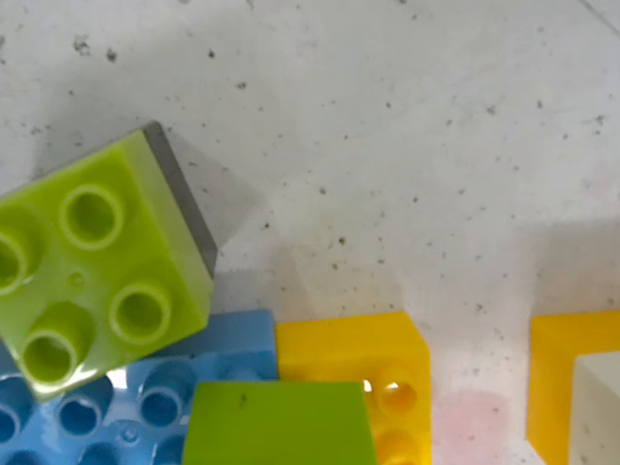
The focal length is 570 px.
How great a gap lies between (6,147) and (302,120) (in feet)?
0.214

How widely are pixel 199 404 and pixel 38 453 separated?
1.52 inches

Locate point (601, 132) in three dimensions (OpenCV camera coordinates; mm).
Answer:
(66, -21, 135)

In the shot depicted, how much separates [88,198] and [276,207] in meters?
0.051

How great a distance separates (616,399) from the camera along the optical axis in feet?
0.368

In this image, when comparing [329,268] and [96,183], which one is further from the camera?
[329,268]

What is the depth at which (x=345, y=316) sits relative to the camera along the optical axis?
13.8 cm

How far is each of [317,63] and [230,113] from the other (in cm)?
2.1

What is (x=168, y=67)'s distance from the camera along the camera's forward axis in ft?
0.394

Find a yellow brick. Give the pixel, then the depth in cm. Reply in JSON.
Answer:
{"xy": [347, 351], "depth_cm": 12.4}

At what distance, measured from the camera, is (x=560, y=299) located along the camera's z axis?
0.143 metres

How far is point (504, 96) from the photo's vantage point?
0.130 m

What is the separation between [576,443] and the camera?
0.418 feet

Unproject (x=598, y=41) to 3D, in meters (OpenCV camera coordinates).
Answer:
(0.063, -0.039, 0.129)

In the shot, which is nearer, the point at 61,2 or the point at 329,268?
the point at 61,2

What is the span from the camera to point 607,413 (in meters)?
0.115

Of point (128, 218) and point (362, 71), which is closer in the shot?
point (128, 218)

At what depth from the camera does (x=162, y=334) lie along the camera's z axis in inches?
3.61
